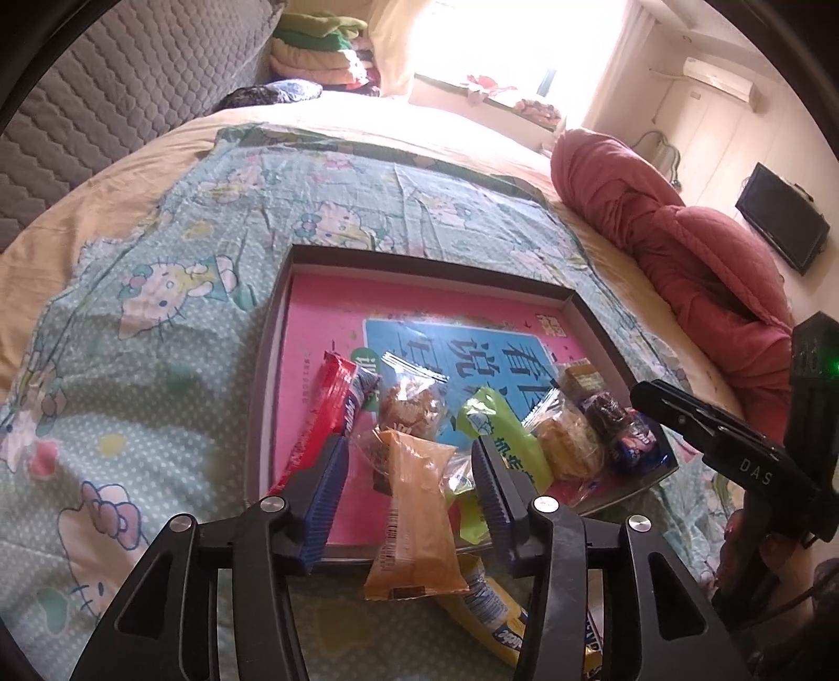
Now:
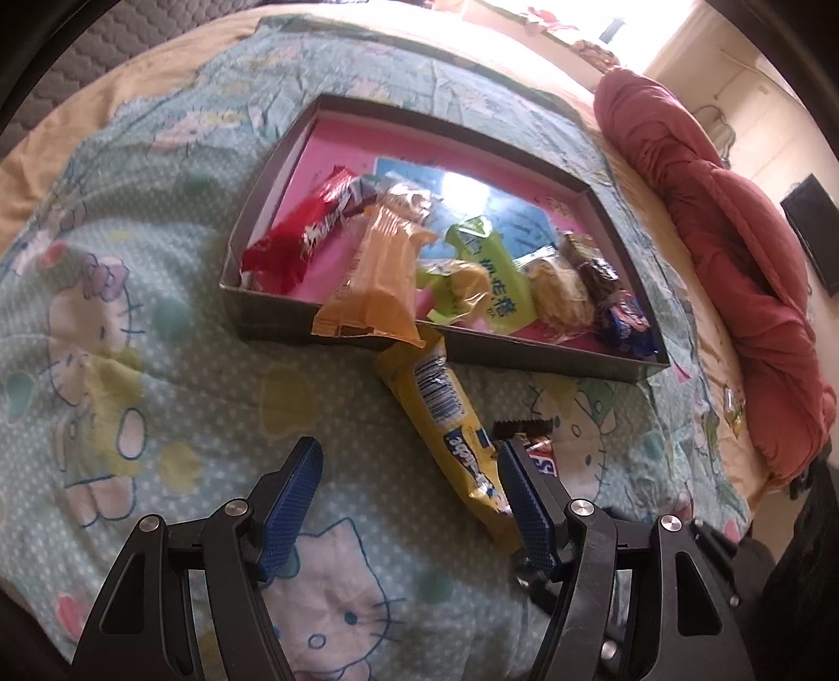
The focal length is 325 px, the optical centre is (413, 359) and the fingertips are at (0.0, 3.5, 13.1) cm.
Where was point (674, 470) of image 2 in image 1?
[693, 553]
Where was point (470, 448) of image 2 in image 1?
[515, 634]
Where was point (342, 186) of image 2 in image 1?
[343, 392]
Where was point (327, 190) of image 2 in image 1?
[330, 401]
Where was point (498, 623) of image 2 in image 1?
out of view
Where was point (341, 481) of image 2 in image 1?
[405, 675]
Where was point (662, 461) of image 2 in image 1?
[682, 555]
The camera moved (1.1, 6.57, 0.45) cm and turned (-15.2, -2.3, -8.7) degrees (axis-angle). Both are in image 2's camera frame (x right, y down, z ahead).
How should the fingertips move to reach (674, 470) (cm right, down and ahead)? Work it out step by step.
In image 1: (693, 553)
Lens distortion: too large to triangulate
Estimated depth ~ 19.0 cm
Right of the camera ~ 21.5 cm
Down from the camera ~ 9.1 cm
From the fingertips = (right, down, depth) - fingertips = (21.5, 9.1, 19.0) - (0.0, 3.5, 13.1) = (21.5, 5.6, 5.9) cm
Between the fingers? no
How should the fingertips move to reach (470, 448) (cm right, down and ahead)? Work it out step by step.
In image 1: (515, 634)
Lens distortion: too large to triangulate
Estimated depth ~ 12.9 cm
Right of the camera ~ 2.3 cm
Down from the camera ~ 3.7 cm
From the fingertips = (right, down, depth) - fingertips = (2.3, 3.7, 12.9) - (0.0, 3.5, 13.1) = (2.3, 0.2, -0.2) cm
Between the fingers? maybe
